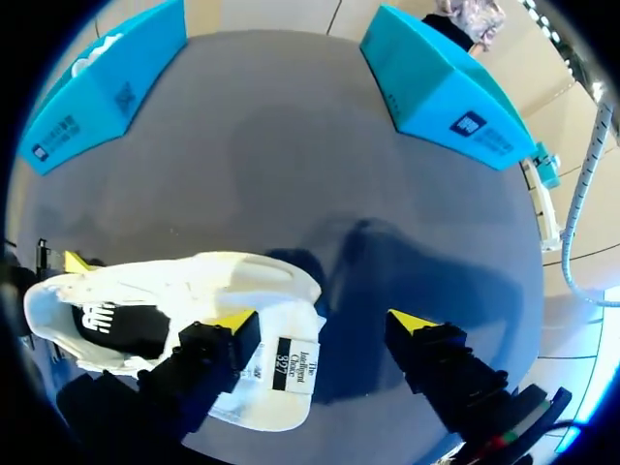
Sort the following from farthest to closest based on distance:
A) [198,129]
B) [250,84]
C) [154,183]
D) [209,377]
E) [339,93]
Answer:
[339,93] → [250,84] → [198,129] → [154,183] → [209,377]

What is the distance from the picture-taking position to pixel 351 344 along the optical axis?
187mm

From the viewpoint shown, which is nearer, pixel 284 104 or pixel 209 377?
pixel 209 377

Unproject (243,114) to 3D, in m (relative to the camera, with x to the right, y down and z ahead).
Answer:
(-0.099, -0.152, 0.205)

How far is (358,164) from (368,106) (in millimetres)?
122

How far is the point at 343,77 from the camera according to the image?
26.6 cm

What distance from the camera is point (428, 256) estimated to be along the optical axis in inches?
9.16

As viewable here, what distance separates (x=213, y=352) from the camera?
0.063 meters

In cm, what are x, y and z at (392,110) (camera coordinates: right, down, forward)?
(10.8, -19.9, 26.1)

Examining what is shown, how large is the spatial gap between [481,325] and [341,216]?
0.302m

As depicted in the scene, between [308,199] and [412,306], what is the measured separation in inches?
6.63

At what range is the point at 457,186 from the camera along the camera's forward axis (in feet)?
0.918

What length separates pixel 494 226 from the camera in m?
0.298

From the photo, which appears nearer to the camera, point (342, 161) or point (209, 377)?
point (209, 377)

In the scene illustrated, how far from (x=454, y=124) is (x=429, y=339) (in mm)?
314

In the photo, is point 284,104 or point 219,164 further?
point 284,104

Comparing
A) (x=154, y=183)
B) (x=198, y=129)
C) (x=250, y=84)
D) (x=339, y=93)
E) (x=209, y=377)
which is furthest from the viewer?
(x=339, y=93)

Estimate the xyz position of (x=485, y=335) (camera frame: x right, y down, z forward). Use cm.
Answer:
(28.6, 17.2, 24.3)

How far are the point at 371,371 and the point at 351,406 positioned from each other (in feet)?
0.164

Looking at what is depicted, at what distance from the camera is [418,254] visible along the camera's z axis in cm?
22.8

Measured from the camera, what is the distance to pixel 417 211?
0.789 ft

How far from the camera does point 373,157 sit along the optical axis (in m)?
0.239

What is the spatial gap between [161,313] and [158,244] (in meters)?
0.068
